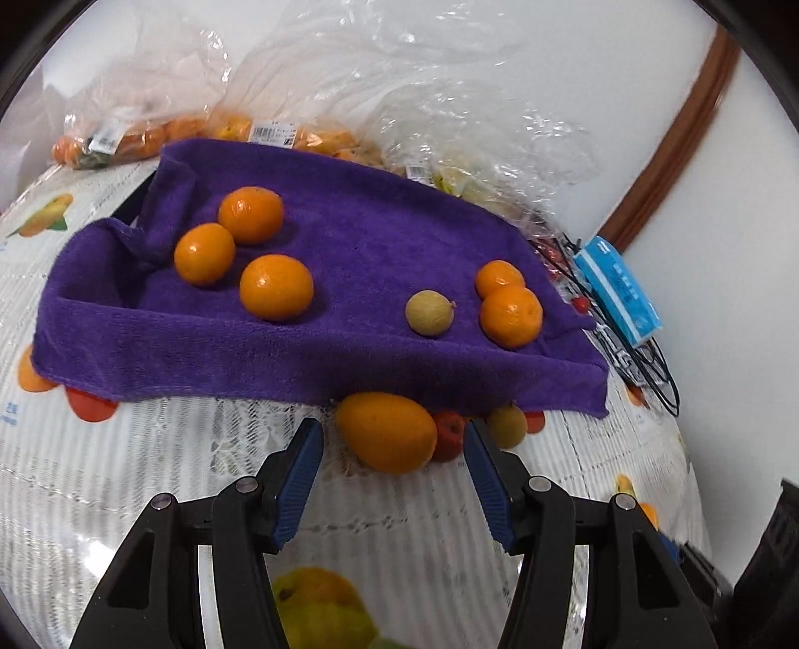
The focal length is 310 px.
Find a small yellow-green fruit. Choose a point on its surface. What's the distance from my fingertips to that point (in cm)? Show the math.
Where the fingertips would meet: pixel (394, 427), depth ≈ 13.1 cm
Small yellow-green fruit: pixel (430, 313), depth ≈ 16.6 cm
Forward = object depth − fingertip depth = 16.6 − 13.1 = 3.5 cm
Right of the fingertips ≈ 2.0 cm
Down from the fingertips ≈ -5.3 cm
Distance = √(forward² + right² + down²) = √(3.5² + 2.0² + (-5.3)²) = 6.7 cm
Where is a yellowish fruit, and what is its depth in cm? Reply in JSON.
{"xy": [507, 426], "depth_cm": 14.9}
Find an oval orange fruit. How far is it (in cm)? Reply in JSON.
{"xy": [385, 432], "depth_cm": 10.7}
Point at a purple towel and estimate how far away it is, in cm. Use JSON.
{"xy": [350, 240], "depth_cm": 21.3}
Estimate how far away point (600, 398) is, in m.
0.22
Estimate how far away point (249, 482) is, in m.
0.07
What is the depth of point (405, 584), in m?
0.10
